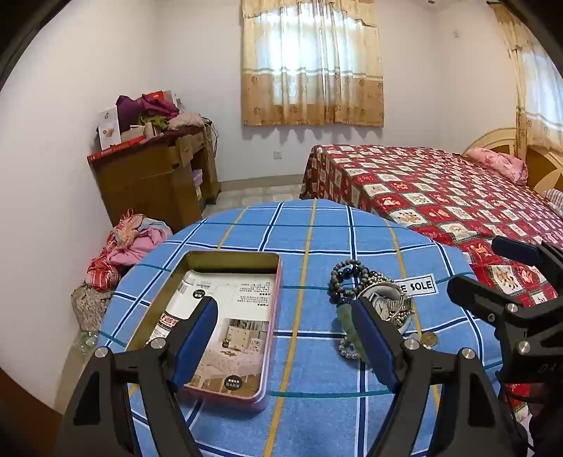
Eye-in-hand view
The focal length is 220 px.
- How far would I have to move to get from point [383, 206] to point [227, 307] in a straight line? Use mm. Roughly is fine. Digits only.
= 485
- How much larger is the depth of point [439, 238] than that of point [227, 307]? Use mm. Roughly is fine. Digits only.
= 107
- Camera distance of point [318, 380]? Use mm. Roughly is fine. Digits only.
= 187
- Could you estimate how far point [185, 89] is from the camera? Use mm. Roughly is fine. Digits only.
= 1604
